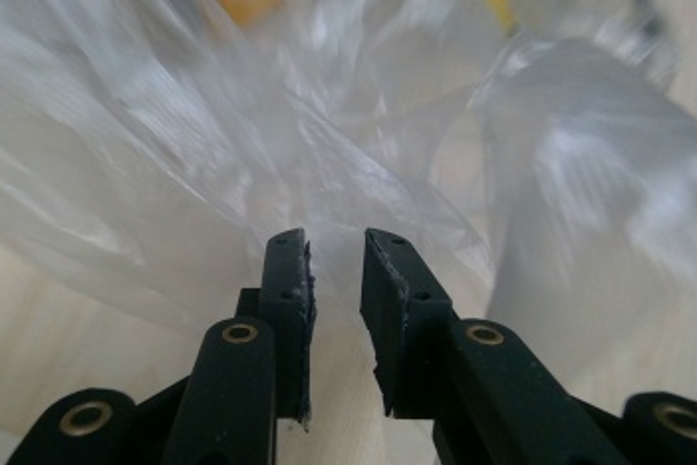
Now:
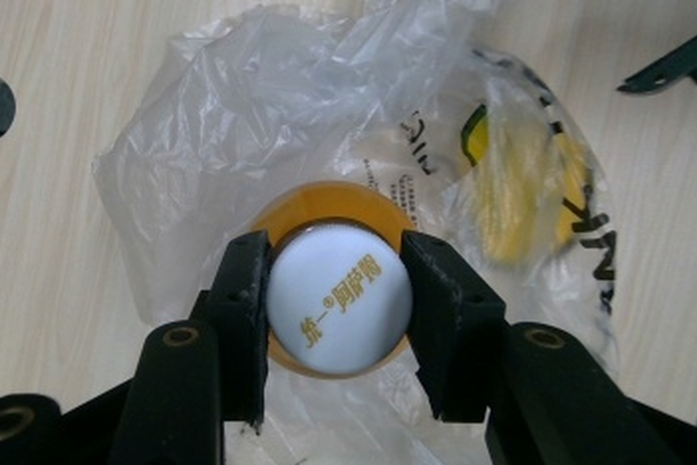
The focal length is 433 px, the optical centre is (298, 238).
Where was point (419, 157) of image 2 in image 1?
out of view
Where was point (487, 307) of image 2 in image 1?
on the gripper
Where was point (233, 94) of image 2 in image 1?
out of view
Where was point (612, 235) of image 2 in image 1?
out of view
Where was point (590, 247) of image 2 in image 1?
out of view
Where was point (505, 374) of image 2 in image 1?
on the gripper
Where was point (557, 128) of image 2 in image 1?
out of view
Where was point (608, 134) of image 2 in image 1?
out of view
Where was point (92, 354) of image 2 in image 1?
out of view
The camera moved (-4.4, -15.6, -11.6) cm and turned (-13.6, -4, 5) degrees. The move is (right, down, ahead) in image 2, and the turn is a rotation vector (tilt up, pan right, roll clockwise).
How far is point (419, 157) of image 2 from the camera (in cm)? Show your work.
Same point in image 1: out of view, so can't triangulate
Estimated depth: about 25.5 cm
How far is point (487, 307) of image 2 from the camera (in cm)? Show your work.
Same point in image 1: it moves with the camera, so can't triangulate
Estimated depth: about 7.3 cm
